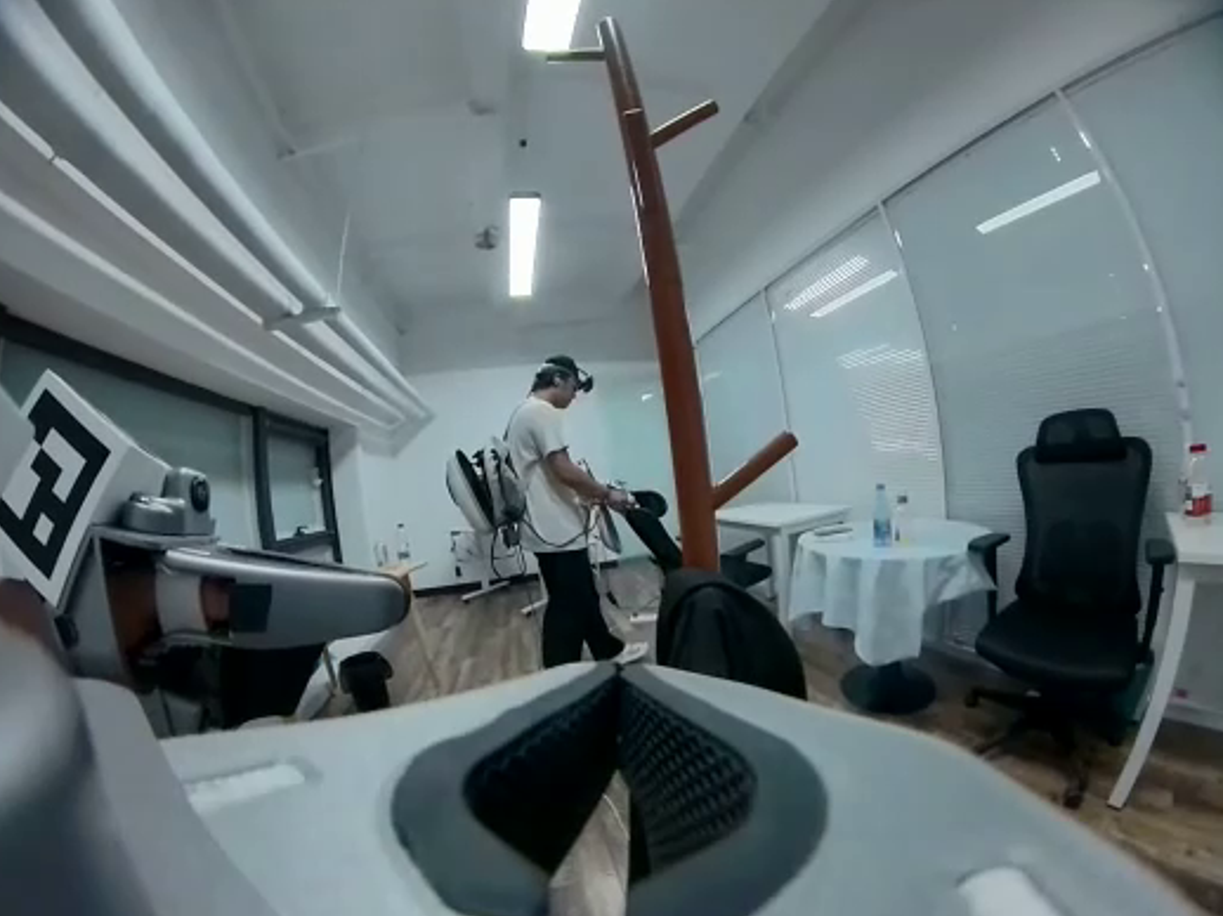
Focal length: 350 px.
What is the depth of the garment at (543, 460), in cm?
161.3
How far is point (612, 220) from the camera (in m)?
2.821
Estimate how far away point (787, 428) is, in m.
2.446
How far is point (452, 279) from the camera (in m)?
3.222
